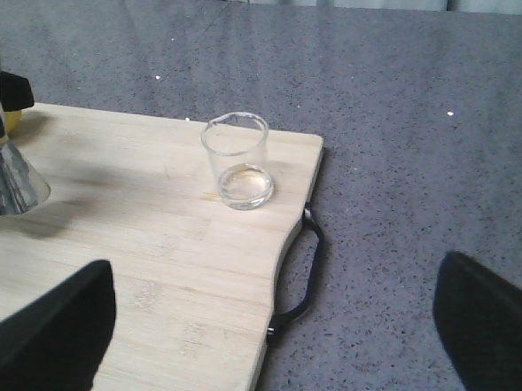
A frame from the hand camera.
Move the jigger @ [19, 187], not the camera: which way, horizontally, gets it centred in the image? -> right
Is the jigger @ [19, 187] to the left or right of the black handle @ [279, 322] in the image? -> left
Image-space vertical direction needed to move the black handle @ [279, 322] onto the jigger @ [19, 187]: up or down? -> up
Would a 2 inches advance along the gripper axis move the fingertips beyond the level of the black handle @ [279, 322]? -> no
